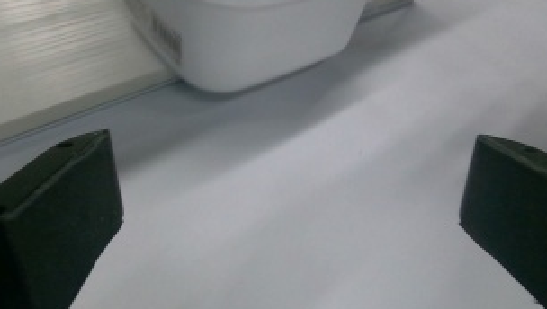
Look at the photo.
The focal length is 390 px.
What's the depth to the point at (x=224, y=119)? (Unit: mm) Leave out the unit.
217
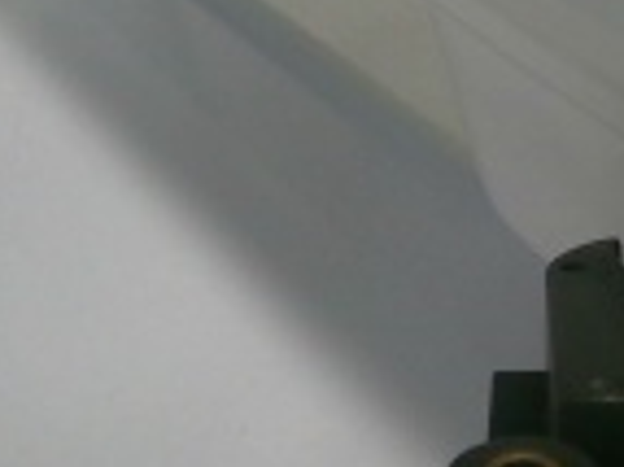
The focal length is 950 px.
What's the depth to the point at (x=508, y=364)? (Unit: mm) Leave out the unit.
162
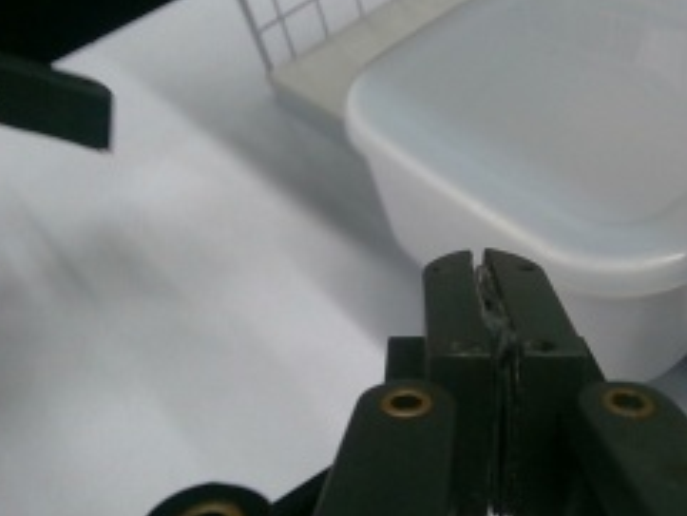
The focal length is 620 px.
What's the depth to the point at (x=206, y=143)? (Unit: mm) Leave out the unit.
344
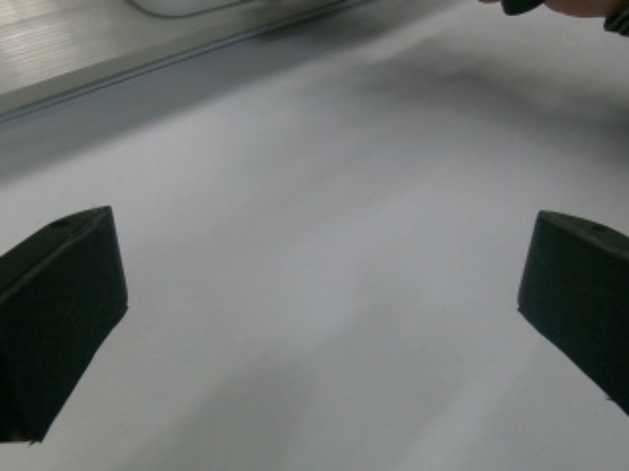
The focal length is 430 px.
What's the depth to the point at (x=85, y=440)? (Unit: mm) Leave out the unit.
122
